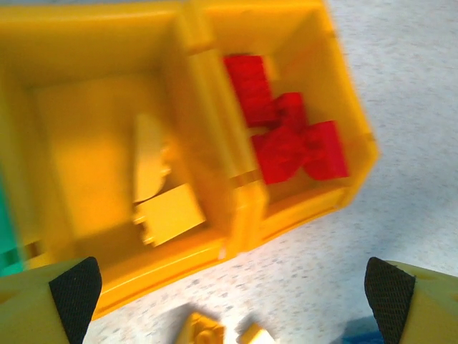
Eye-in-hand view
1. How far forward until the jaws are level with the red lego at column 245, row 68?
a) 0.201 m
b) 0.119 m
a
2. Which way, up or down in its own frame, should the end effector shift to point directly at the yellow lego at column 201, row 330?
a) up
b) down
b
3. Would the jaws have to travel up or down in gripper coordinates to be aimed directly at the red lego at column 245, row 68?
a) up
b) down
a
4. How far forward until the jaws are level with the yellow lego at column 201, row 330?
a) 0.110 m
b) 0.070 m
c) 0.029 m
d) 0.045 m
b
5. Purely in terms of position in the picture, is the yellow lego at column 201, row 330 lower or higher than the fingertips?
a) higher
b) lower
b
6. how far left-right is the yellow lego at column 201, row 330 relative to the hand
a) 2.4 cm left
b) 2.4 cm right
a
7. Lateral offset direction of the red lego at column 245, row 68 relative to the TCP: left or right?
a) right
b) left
a
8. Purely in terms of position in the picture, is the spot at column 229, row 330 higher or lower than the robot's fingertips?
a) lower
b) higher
a
